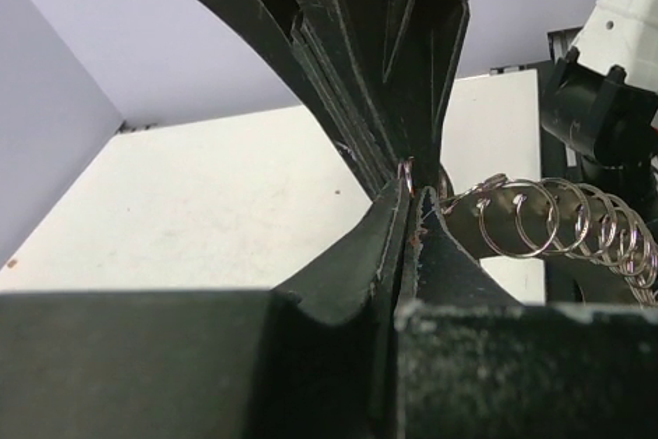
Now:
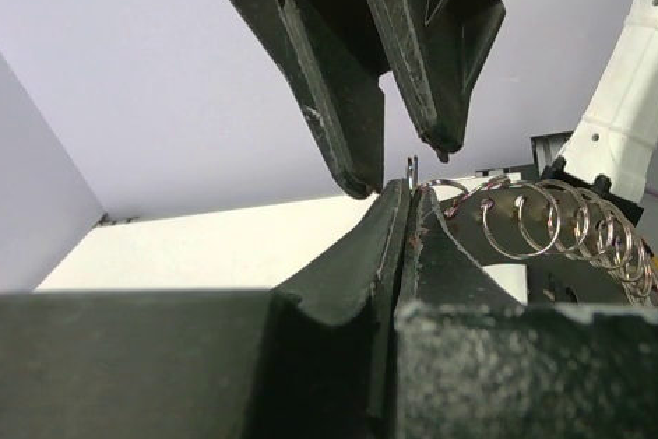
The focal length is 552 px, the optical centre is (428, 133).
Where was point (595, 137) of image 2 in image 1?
[610, 25]
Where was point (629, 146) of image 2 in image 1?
[646, 32]
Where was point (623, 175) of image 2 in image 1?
[640, 64]
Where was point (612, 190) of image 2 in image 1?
[627, 81]
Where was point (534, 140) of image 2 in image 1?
[551, 35]
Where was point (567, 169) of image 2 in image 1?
[581, 61]
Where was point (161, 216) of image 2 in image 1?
[178, 124]
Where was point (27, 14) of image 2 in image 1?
out of view
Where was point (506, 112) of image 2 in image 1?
[520, 7]
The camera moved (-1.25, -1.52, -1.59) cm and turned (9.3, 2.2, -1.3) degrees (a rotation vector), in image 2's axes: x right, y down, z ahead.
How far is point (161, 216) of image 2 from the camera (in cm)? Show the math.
Match in image 1: (178, 124)
Lens distortion: small
With the camera's turn undone = (178, 124) rotated by (-9.3, -2.2, 1.3) degrees = (149, 209)
Disparity in x = 149 - 161 = -12 px
Pixels from centre = 149 - 428 = -279 px
Depth = (focal length * move right - pixels from centre * move ahead) / disparity = (552 * (-1.25) - (-279) * (-1.59)) / (-12) = (-690 - 443.61) / (-12) = -1133.61 / (-12) = 94.5 cm
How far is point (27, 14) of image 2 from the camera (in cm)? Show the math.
Match in image 1: out of view, so can't triangulate
Depth by eye ≈ 77.8 cm
